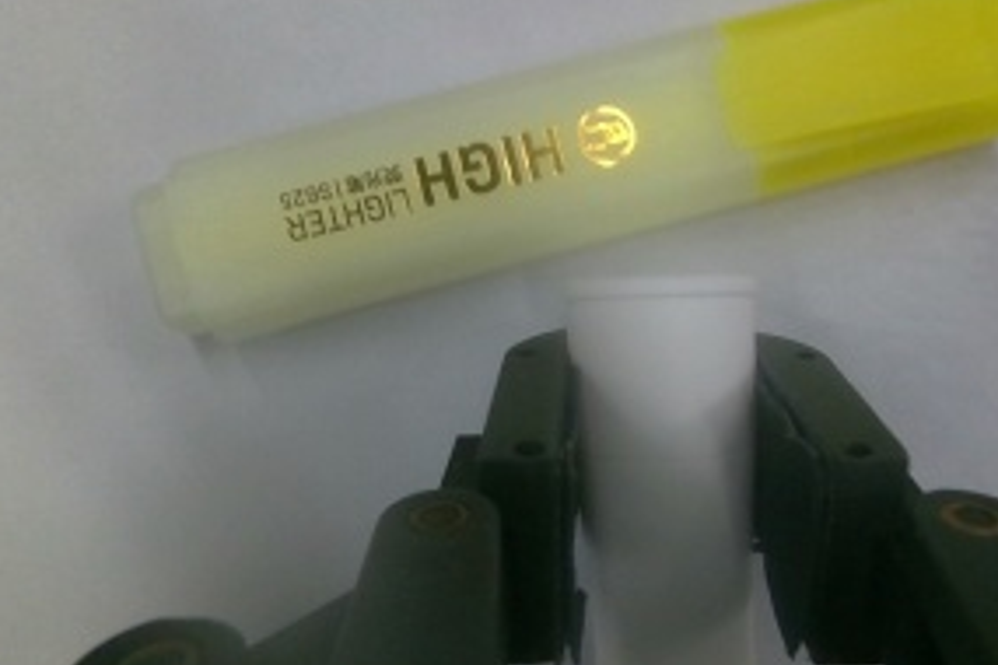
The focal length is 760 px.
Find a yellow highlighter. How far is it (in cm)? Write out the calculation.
Location: (358, 211)
Edges: (566, 63), (612, 236)
Apparent span = √((612 - 566)² + (236 - 63)²) = 179 px
Actual span ≈ 2.4 cm
Distance from the camera = focal length × actual span / apparent span = 760 × 2.4 / 179 = 10.2 cm
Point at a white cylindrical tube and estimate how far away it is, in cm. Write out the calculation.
Location: (660, 330)
Edges: (590, 521), (747, 521)
Apparent span = 747 - 590 = 157 px
Actual span ≈ 1.8 cm
Distance from the camera = focal length × actual span / apparent span = 760 × 1.8 / 157 = 8.7 cm
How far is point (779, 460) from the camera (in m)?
0.081
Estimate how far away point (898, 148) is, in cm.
10.1
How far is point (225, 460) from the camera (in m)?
0.112
